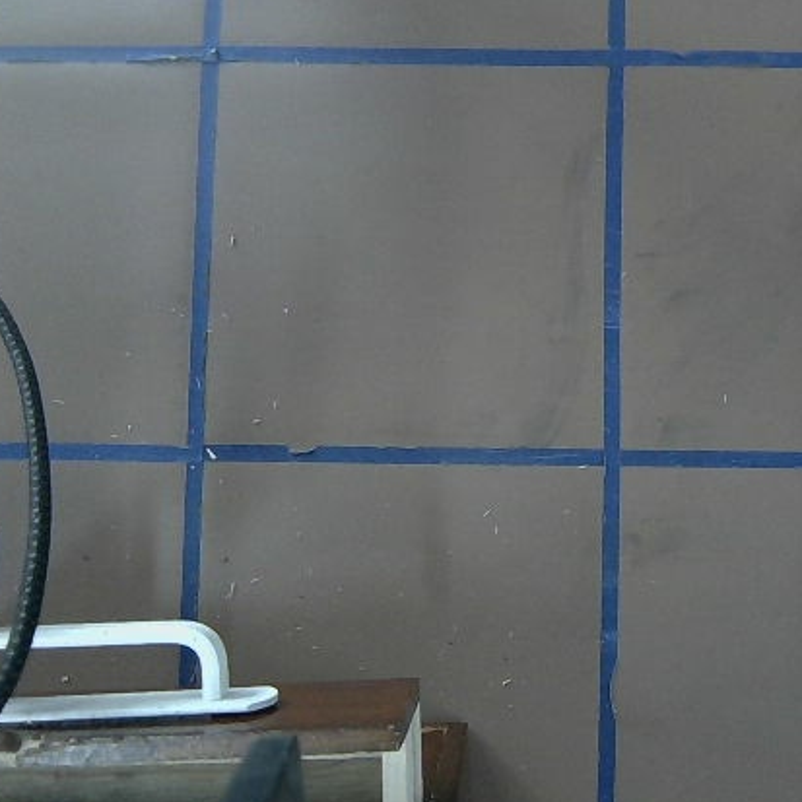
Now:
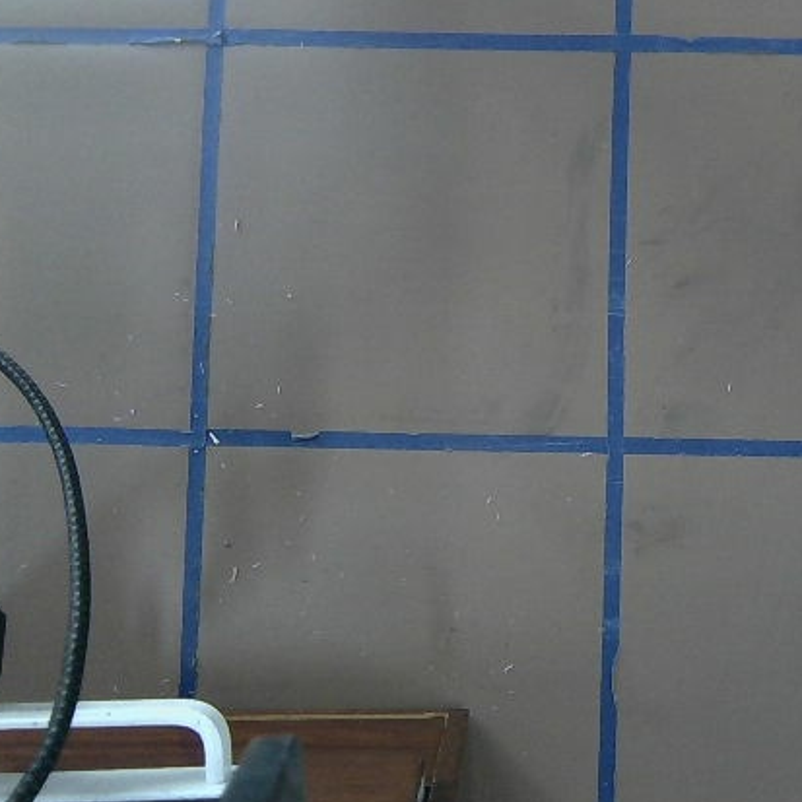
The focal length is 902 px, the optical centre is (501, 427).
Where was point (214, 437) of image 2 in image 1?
[211, 453]
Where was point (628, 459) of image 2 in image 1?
[624, 471]
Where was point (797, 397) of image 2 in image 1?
[793, 408]
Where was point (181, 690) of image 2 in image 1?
hidden
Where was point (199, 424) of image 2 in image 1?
[195, 439]
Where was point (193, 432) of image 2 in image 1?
[190, 447]
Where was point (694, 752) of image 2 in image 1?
[693, 764]
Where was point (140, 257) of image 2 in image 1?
[137, 273]
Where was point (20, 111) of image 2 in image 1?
[16, 129]
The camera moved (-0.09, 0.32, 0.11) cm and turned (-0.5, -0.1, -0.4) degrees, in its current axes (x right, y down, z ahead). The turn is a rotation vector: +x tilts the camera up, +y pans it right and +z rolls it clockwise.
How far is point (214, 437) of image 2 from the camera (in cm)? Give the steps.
Match in image 1: (211, 453)
Lens distortion: small
Without the rotation = (211, 453) rotated by (0.5, 0.1, 0.4) degrees = (213, 443)
Disparity in y = 443 - 437 = 6 px, too small to triangulate
Estimated depth ≈ 52.8 cm
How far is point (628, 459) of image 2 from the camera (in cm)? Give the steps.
Match in image 1: (624, 471)
Lens distortion: small
Without the rotation = (624, 471) rotated by (0.5, 0.1, 0.4) degrees = (625, 464)
Disparity in y = 464 - 459 = 5 px, too small to triangulate
Estimated depth ≈ 52.6 cm
